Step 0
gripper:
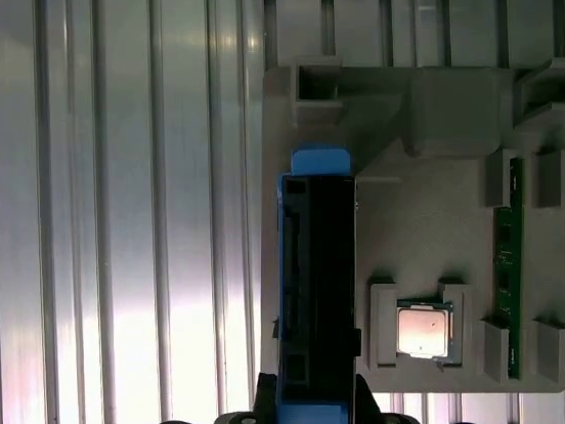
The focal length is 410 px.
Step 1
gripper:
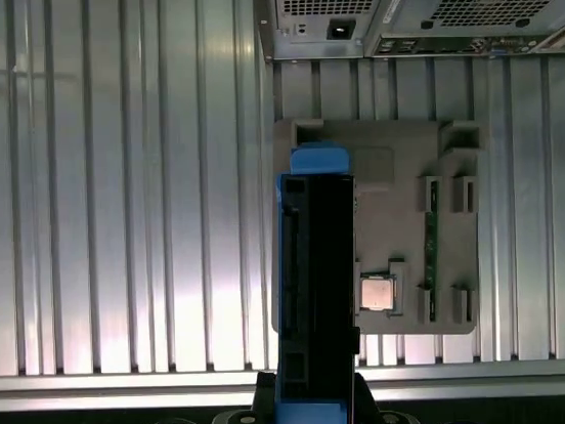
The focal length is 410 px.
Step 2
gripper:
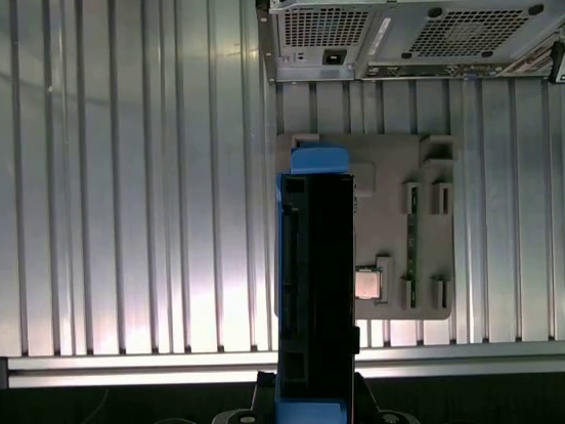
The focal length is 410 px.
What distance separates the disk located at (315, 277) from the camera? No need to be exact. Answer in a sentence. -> The disk located at (315, 277) is at a depth of 12 cm.
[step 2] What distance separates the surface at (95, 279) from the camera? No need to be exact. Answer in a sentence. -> The image puts the surface at (95, 279) at a depth of 49 cm.
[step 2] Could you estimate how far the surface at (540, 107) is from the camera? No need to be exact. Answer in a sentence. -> The camera is separated from the surface at (540, 107) by 48 cm.
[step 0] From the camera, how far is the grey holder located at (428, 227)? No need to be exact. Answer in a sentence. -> The grey holder located at (428, 227) has a depth from the camera of 27 cm.
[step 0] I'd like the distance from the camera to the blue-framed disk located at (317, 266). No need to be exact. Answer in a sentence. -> The blue-framed disk located at (317, 266) lies at roughly 12 cm from the camera.
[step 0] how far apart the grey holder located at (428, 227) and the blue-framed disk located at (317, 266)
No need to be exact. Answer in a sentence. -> Measured in 3D, the distance from the grey holder located at (428, 227) to the blue-framed disk located at (317, 266) is 17 cm.
